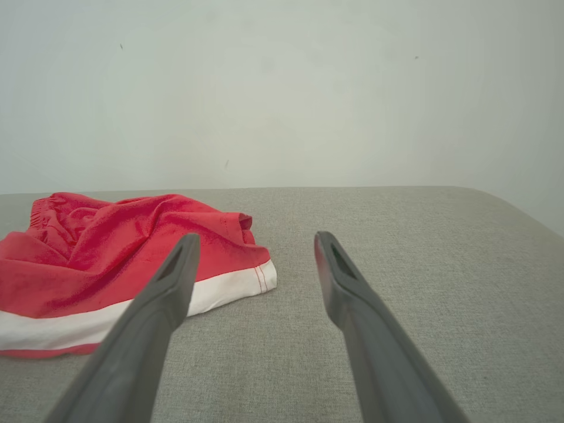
**Which would the camera see as farther away: the spot at pixel 141,76 or the spot at pixel 449,214?
A) the spot at pixel 141,76
B) the spot at pixel 449,214**
A

**Estimate the camera's range to the spot at pixel 17,304.
A) 0.105 m
B) 0.375 m
C) 0.708 m
D) 0.199 m**
D

**Need depth of the spot at pixel 364,28 from the camera.
A) 0.551 m
B) 1.168 m
C) 0.260 m
D) 0.123 m**
A

**what is distance of the spot at pixel 209,227 to the camera
A) 1.123 m
B) 0.531 m
C) 0.251 m**
C

**Distance of the spot at pixel 388,74 from the lens?
A) 0.581 m
B) 0.399 m
C) 0.274 m
D) 0.845 m**
A

**Distance of the spot at pixel 336,368 from the lens?
A) 0.141 m
B) 0.198 m**
B

